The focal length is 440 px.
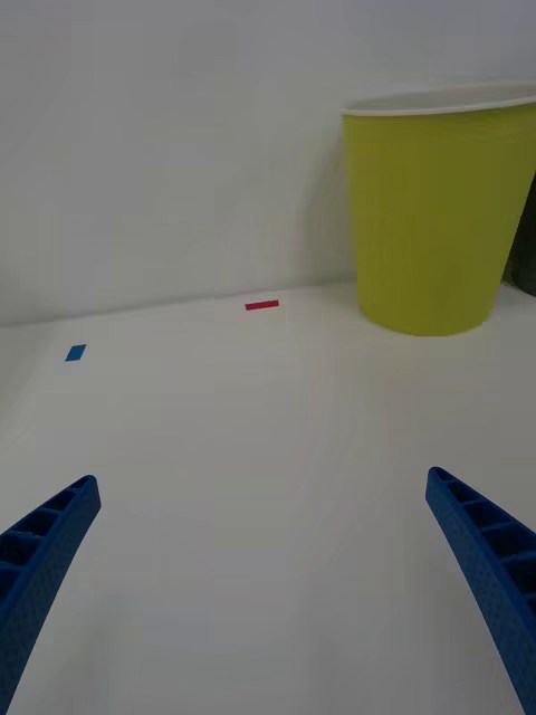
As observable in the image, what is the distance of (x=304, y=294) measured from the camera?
1.991ft

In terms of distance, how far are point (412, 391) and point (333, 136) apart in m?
0.32

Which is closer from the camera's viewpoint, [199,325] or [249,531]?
[249,531]

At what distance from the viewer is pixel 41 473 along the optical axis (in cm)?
37.4

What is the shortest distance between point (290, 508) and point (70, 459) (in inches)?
7.95

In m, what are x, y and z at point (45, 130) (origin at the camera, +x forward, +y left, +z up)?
(0.490, 0.249, 0.259)

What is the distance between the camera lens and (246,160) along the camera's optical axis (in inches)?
20.81

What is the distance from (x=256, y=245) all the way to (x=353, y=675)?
0.49 m

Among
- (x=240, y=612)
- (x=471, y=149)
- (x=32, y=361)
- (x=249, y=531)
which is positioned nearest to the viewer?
(x=240, y=612)

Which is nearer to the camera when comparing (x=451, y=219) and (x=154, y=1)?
(x=451, y=219)

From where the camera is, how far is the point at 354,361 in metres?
0.46

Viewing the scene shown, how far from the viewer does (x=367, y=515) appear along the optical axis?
0.30m

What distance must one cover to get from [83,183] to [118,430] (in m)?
0.31

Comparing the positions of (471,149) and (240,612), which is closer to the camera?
(240,612)

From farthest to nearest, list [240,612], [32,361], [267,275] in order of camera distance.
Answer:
[267,275], [32,361], [240,612]

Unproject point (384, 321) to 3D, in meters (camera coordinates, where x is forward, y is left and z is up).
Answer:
(0.510, -0.138, 0.045)

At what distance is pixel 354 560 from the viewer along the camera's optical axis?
27.7 centimetres

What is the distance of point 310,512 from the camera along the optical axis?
312 millimetres

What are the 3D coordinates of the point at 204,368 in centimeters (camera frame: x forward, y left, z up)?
(48.2, 6.8, -0.9)

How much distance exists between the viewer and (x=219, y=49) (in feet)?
1.53

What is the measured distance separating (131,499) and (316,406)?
180mm

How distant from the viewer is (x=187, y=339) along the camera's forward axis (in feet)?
1.77

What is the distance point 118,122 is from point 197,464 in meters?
0.39
